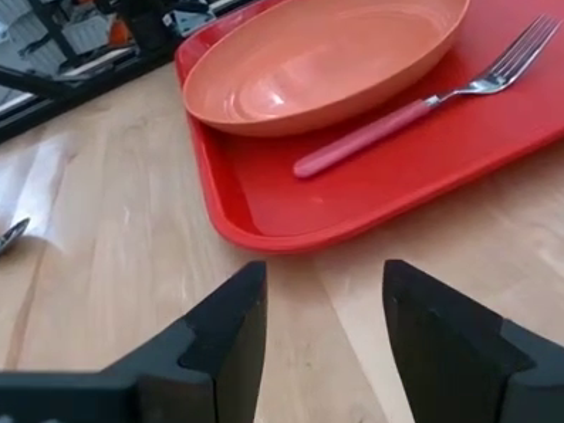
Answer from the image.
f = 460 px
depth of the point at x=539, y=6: 14 in.
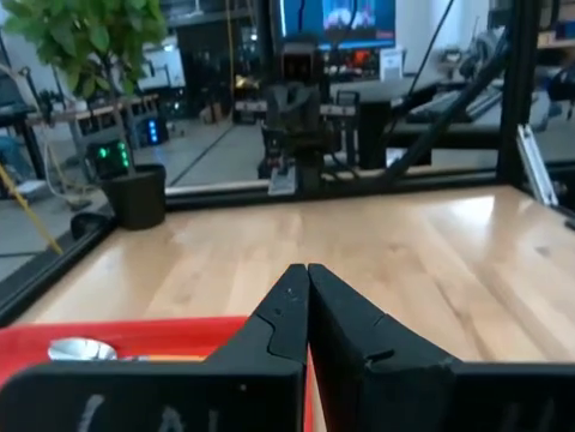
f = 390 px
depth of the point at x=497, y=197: 26 in.
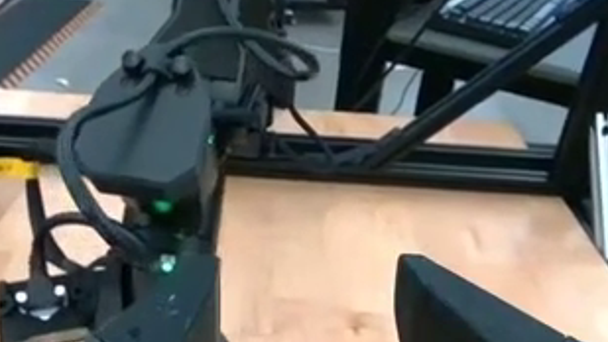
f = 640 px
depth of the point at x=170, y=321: 3 in.
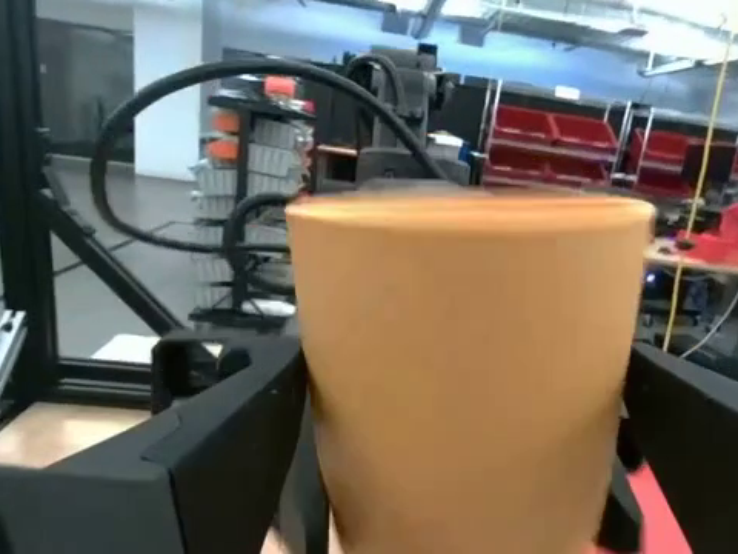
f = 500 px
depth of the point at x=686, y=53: 175 in.
